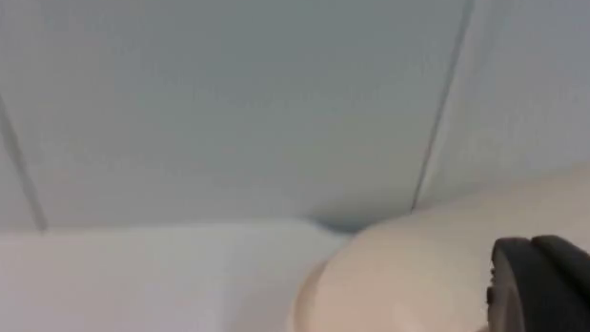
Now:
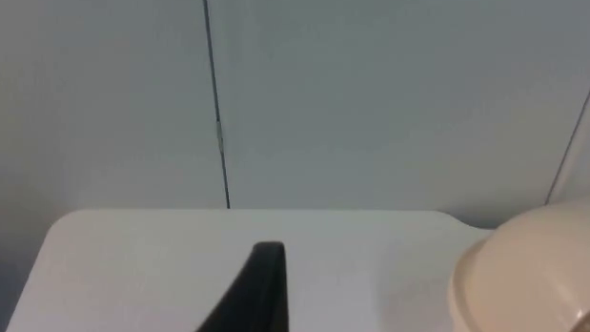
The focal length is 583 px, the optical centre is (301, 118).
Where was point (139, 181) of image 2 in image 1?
out of view
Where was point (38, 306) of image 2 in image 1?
out of view
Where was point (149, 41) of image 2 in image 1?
out of view
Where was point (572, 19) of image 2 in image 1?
out of view
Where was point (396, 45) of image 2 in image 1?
[210, 26]
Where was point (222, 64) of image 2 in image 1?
out of view
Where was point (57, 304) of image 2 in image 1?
out of view
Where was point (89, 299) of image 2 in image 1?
out of view
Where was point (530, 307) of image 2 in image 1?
out of view
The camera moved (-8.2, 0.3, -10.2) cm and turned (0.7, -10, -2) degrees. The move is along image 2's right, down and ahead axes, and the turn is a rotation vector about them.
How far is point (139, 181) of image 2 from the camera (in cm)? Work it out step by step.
Match in image 1: out of view, so can't triangulate
Estimated depth ≈ 70.7 cm
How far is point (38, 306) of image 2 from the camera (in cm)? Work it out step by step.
Match in image 1: out of view, so can't triangulate
Estimated depth ≈ 62.9 cm
